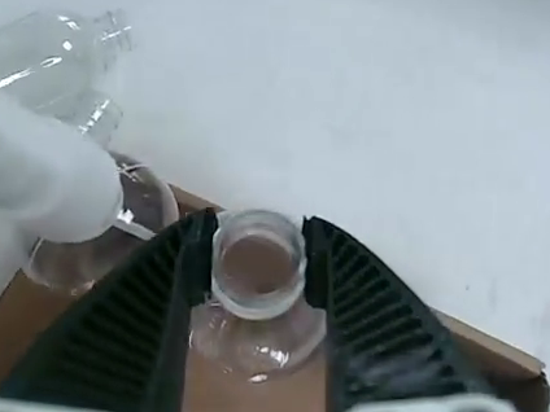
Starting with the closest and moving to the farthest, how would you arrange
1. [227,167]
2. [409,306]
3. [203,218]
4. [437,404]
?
[437,404]
[409,306]
[203,218]
[227,167]

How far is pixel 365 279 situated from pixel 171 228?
4.4cm

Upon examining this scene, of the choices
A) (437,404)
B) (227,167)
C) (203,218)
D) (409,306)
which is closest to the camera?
(437,404)

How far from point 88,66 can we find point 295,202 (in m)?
0.12

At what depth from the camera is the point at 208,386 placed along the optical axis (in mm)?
222

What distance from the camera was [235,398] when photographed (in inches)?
8.72

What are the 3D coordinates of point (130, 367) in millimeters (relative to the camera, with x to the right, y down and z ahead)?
(-22, 25, 93)

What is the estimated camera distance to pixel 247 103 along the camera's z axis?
0.891ft

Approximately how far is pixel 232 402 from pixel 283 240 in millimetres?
103

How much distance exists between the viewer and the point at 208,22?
28.8cm

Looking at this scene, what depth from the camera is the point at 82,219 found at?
0.13 meters

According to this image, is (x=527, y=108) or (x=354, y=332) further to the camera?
(x=527, y=108)

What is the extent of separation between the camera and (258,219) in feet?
0.46

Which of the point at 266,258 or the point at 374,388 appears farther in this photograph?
the point at 266,258

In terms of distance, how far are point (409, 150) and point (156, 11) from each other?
143 millimetres

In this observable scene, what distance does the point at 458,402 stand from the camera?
8.3 centimetres

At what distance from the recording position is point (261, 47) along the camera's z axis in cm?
28.4

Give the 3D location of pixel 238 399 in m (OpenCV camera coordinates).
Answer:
(-0.014, 0.071, 0.221)

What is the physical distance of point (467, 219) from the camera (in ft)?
0.83

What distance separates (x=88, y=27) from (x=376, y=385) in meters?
0.25

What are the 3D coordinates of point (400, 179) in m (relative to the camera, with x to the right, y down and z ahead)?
(0.055, -0.012, 0.260)

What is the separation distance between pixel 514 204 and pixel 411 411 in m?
0.20

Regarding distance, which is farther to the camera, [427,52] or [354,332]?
[427,52]
